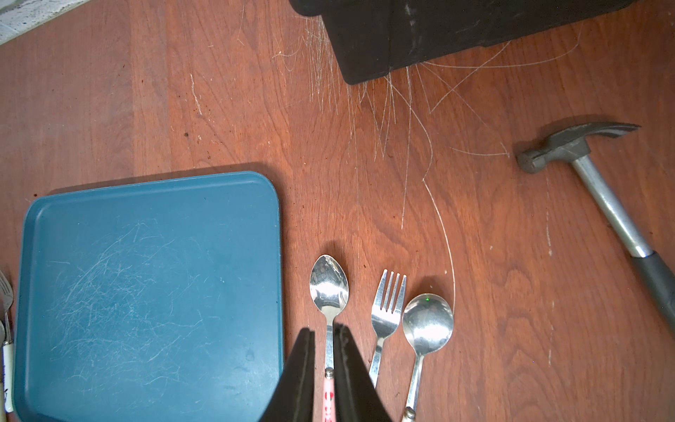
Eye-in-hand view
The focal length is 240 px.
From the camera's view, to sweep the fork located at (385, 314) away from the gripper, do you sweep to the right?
yes
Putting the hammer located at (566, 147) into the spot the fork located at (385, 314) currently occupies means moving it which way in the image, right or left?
left
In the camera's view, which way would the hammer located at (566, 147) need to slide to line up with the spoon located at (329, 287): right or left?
left
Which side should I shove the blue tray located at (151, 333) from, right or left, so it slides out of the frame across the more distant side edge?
left
